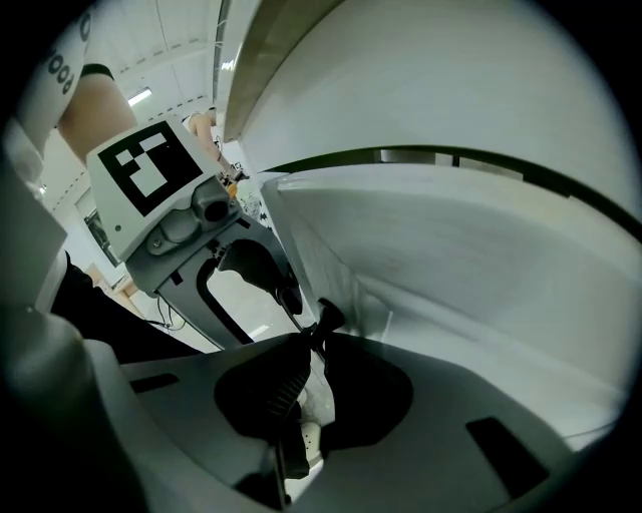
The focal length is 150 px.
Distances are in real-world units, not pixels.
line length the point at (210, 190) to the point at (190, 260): 2.0 in
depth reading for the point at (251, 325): 31.5 in
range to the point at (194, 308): 3.3 in
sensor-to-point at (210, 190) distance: 3.4 in
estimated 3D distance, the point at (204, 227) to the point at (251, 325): 34.7 in
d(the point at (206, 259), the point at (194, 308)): 1.4 in
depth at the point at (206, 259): 3.9 in
